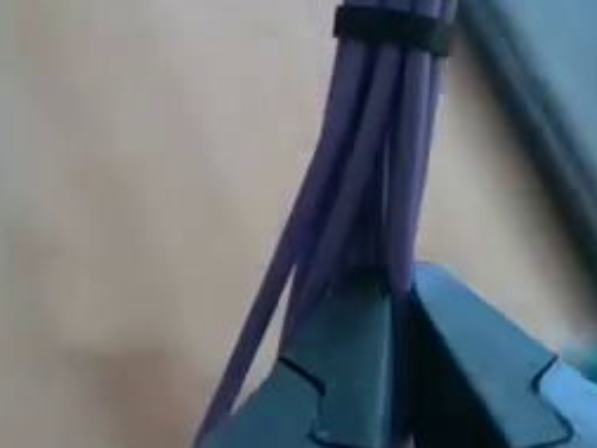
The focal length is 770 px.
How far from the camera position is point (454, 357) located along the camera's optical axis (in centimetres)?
7.6

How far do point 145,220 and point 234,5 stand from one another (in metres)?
0.140

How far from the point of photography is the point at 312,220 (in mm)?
103

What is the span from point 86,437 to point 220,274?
3.33 inches

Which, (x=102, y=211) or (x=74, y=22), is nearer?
(x=102, y=211)

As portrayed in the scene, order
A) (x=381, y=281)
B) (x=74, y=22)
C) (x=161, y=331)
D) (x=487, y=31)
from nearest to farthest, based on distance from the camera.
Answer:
1. (x=381, y=281)
2. (x=161, y=331)
3. (x=74, y=22)
4. (x=487, y=31)

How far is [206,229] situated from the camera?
0.333m

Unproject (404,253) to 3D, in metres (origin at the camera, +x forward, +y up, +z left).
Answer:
(0.100, -0.004, -0.014)

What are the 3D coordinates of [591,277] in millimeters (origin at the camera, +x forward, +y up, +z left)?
(433, -30, -167)

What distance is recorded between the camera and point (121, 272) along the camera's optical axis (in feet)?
1.007

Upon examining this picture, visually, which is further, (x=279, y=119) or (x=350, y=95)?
(x=279, y=119)

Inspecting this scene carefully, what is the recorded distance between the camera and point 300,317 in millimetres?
105

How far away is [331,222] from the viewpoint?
0.333 ft

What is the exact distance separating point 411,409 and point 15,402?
0.212m

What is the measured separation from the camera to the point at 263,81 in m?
0.385

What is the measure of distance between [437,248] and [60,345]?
0.628 ft

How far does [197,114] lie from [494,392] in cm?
30.2

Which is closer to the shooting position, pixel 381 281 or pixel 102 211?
pixel 381 281

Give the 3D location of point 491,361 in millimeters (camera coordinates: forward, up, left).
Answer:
(74, -13, -19)

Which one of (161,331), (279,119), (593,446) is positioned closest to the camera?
(593,446)

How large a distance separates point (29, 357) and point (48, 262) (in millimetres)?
37

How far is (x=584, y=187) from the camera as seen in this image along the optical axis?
43.8 centimetres

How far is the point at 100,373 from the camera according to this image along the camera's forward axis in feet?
0.942
